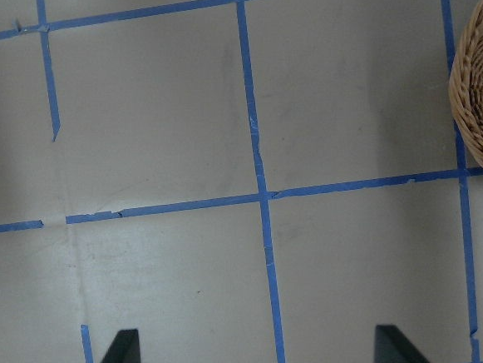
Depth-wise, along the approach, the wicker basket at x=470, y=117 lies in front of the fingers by 23.9 centimetres.
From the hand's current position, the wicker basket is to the right.
